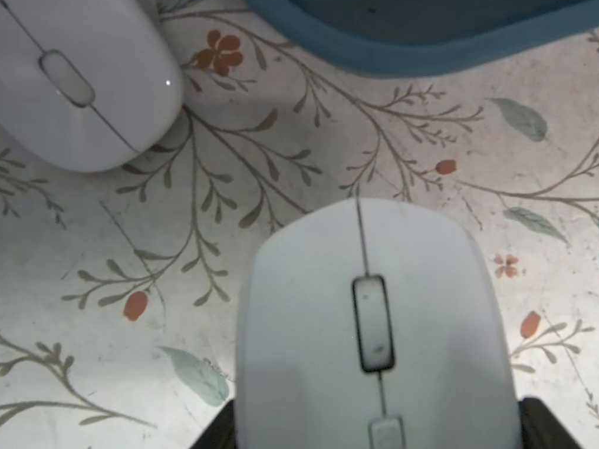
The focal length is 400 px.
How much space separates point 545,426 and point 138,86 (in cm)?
13.8

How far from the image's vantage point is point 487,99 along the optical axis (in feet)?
0.463

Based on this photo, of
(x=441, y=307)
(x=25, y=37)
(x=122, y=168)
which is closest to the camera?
(x=441, y=307)

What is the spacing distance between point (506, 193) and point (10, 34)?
0.549 feet

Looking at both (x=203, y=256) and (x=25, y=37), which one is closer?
(x=25, y=37)

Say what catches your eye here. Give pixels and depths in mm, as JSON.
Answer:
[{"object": "pale mouse", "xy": [375, 330], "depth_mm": 78}]

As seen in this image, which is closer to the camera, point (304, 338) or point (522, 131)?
point (304, 338)

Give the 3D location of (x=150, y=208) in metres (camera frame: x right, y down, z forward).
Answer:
(-0.052, -0.006, 0.159)

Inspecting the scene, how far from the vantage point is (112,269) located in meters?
0.163

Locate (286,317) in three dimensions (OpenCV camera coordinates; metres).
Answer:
(-0.002, 0.017, 0.081)

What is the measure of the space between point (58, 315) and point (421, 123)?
5.86 inches

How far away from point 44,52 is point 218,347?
106 mm

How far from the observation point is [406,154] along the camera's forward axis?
0.147 meters

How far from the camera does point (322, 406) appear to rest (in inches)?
3.06

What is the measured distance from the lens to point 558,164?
0.142 metres

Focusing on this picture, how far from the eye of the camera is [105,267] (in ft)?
0.535

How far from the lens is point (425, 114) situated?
0.144 metres

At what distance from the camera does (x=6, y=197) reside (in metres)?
0.163
